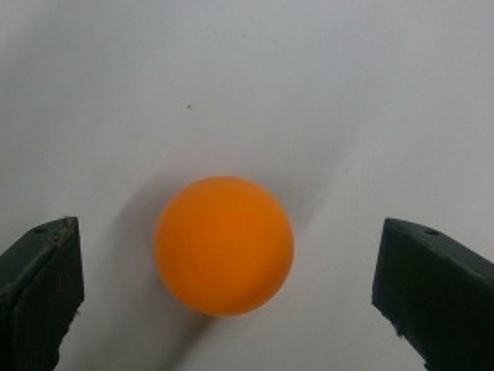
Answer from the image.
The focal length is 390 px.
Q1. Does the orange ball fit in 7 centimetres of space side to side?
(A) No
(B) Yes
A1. B

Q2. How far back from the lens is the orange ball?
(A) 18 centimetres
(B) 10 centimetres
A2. B

